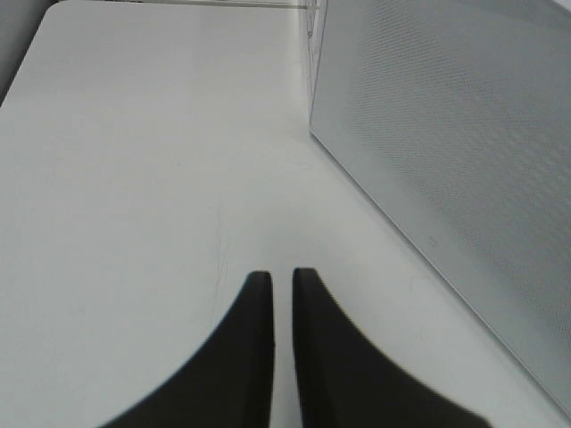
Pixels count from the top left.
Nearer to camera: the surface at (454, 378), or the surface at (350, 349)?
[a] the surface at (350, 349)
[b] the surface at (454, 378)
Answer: [a] the surface at (350, 349)
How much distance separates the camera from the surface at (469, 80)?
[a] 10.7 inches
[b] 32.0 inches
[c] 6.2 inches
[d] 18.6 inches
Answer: [a] 10.7 inches
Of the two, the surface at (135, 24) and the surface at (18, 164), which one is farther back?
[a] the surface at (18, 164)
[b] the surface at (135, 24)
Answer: [b] the surface at (135, 24)
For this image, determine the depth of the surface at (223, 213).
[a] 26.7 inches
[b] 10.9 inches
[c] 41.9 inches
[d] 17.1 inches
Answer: [d] 17.1 inches
